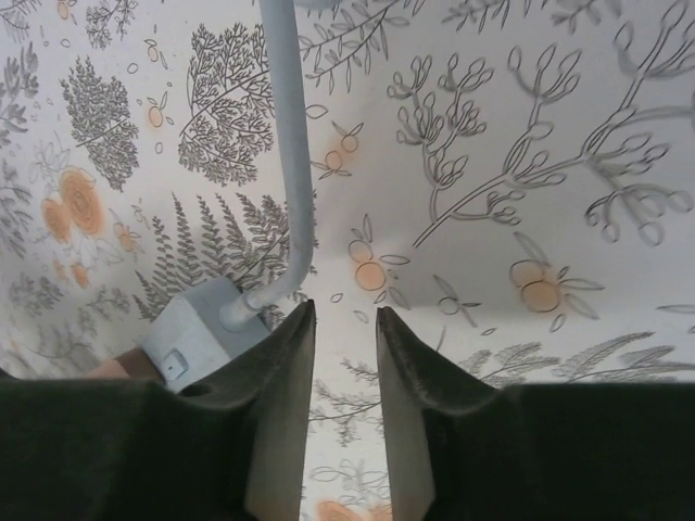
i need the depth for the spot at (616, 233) 111 millimeters.
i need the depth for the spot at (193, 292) 183 millimeters.
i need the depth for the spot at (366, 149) 141 millimeters.
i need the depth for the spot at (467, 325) 143 millimeters.
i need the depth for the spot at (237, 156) 172 millimeters.
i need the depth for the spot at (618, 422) 33 millimeters.
